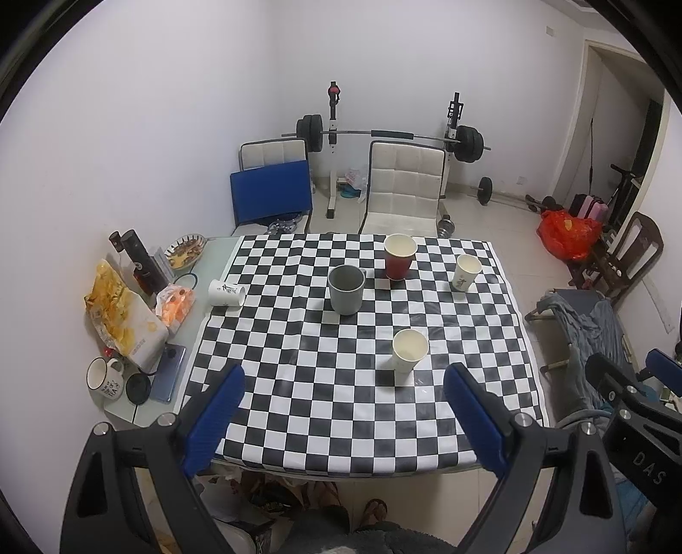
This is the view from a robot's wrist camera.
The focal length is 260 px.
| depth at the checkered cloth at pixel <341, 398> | 521 mm |
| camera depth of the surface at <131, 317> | 510 mm |
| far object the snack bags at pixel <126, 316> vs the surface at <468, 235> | The surface at <468, 235> |
